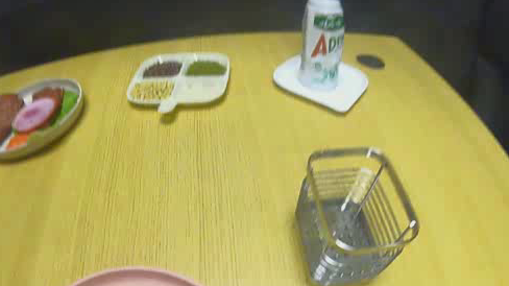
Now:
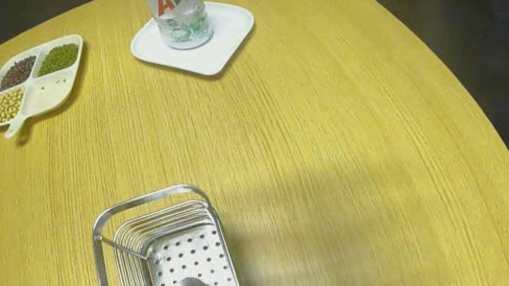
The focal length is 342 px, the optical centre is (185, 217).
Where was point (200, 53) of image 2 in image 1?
[328, 95]
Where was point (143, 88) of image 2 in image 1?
[282, 107]
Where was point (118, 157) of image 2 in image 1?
[266, 150]
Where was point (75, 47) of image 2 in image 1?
[221, 63]
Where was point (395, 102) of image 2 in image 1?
[461, 157]
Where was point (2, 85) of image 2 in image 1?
[145, 74]
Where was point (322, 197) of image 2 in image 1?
[419, 205]
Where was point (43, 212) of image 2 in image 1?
[190, 176]
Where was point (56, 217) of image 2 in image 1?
[205, 182]
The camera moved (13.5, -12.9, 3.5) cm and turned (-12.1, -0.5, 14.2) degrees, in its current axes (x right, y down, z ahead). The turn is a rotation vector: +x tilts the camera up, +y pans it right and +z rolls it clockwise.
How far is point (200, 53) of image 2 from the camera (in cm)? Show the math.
Same point in image 1: (328, 95)
Lens distortion: too large to triangulate
Estimated depth ≈ 35.8 cm
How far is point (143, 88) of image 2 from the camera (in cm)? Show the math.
Same point in image 1: (282, 107)
Lens distortion: too large to triangulate
Estimated depth ≈ 36.7 cm
